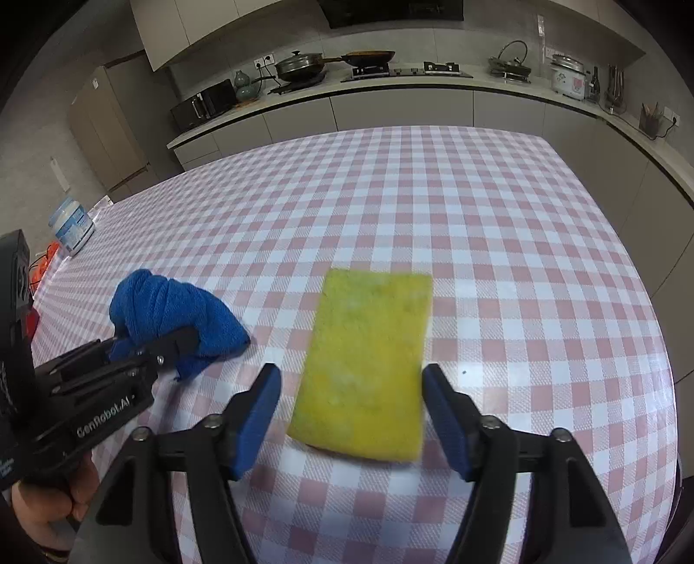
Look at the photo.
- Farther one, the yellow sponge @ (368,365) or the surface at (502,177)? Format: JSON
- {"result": "surface at (502,177)"}
